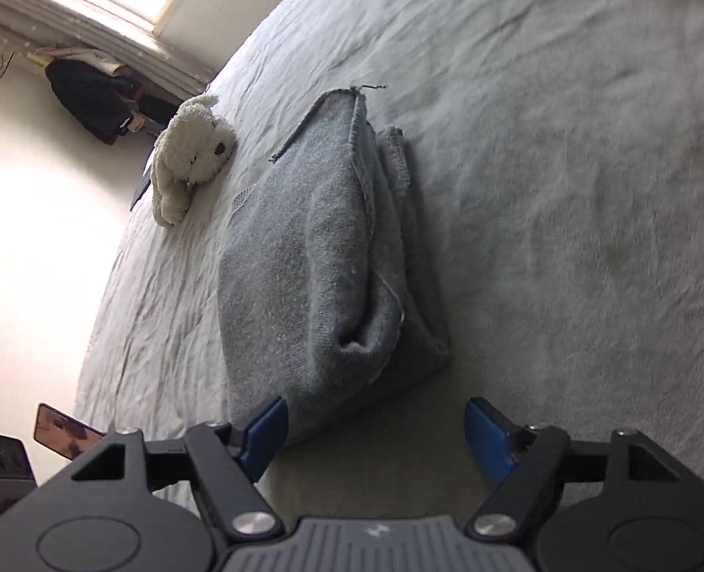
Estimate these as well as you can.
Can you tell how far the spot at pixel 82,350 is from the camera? 163.5 centimeters.
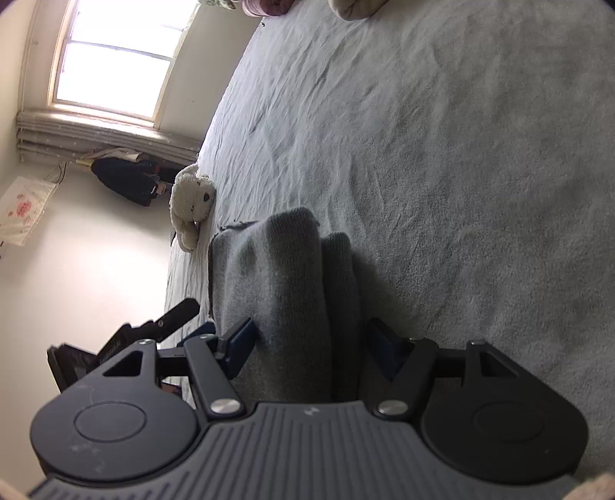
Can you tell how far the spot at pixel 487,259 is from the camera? 10.1 centimeters.
